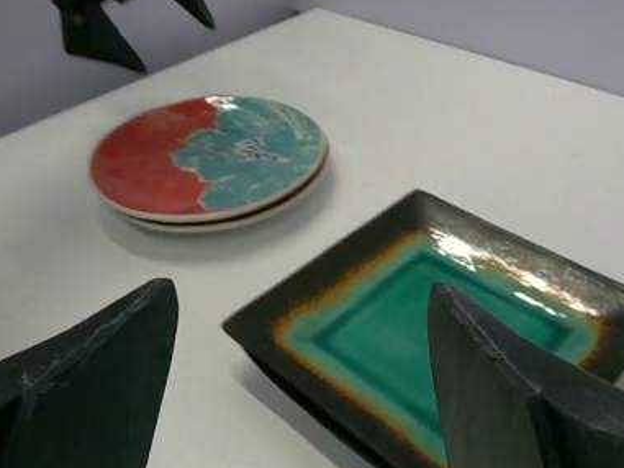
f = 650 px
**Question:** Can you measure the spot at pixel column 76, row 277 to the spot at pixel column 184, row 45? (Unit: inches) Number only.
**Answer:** 19.2

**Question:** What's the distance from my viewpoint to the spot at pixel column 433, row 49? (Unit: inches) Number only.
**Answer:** 32.3

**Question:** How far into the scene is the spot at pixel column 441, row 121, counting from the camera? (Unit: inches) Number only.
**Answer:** 26.5

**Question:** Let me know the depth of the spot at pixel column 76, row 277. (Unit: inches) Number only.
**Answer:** 20.3

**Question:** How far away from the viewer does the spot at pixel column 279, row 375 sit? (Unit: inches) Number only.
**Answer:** 15.4

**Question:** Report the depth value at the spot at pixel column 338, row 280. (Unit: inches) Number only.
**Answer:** 17.8

